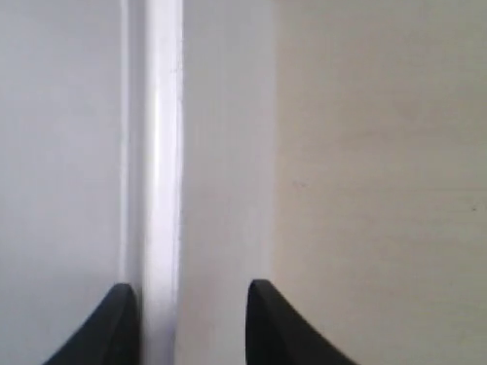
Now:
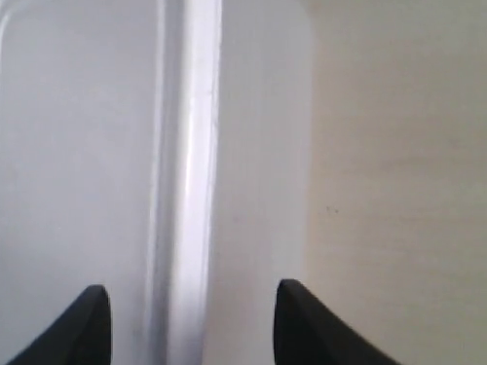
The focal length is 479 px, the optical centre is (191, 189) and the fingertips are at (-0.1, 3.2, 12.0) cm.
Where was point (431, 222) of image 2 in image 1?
[390, 193]
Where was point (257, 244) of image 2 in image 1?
[227, 224]
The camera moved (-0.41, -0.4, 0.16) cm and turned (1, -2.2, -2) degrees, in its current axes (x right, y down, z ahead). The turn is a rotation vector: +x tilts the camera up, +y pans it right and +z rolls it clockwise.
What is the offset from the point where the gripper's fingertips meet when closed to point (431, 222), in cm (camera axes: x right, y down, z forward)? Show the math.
Same point in image 1: (390, 193)
Lens distortion: small
Without the rotation = (390, 193) rotated by (-1, 2.2, 2) degrees = (412, 209)
Parallax in x = 412 - 431 = -19 px
Pixels from centre = 412 - 191 = 221 px
Depth = (focal length * move right - pixels from centre * move ahead) / parallax = (479 * (-0.41) - 221 * 0.16) / (-19) = (-196.39 - 35.36) / (-19) = -231.75 / (-19) = 12.2 cm
Right of the camera = (x - centre x) * depth / focal length = (431 - 191) * 12.2 / 479 = 6.1 cm
Down from the camera = (y - centre y) * depth / focal length = (222 - 189) * 12.2 / 479 = 0.8 cm
From the fingertips = (right, down, depth) - fingertips = (6.1, 0.8, 12.2) - (-0.1, 3.2, 12.0) = (6.2, -2.4, 0.2) cm
Between the fingers? no
